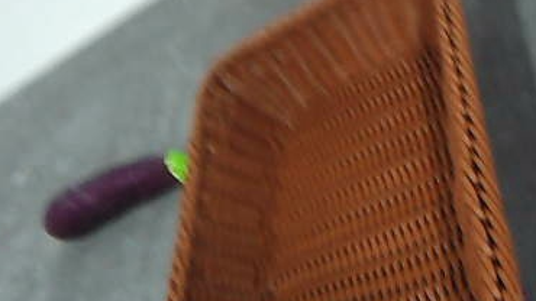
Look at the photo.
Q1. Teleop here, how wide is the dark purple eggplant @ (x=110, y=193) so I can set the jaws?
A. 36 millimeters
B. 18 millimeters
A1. A

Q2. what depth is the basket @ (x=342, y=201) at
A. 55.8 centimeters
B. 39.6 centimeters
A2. B

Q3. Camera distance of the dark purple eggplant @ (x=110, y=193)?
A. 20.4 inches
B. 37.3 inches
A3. A

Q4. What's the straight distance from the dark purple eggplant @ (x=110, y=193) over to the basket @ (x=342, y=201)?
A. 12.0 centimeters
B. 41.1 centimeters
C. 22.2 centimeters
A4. C

